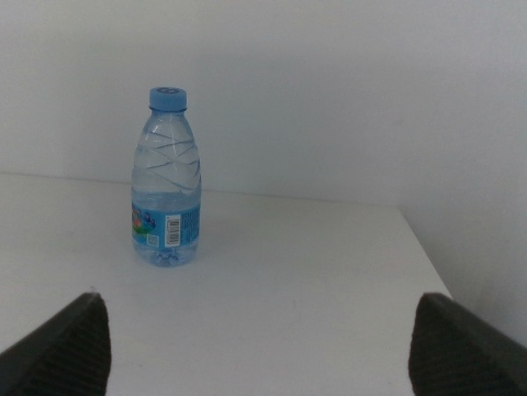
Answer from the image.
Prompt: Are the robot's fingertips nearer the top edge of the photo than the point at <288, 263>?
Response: no

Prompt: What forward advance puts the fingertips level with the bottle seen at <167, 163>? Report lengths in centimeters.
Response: 32.3 cm

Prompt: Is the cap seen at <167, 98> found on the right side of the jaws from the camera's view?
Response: no

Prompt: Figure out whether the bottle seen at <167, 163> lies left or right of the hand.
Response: left

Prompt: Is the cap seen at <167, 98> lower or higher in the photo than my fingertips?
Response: higher

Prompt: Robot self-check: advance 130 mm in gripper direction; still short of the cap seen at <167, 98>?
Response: yes

